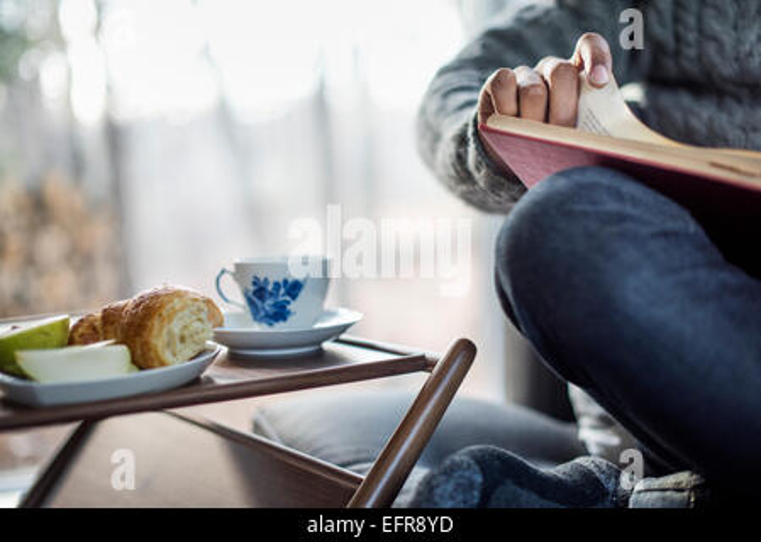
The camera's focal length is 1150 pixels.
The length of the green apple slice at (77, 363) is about 9 cm.
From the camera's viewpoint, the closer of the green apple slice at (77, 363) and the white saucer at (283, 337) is the green apple slice.
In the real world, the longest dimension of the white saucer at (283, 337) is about 13 cm.
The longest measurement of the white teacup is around 10 cm.
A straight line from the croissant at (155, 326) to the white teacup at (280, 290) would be 16 cm long.
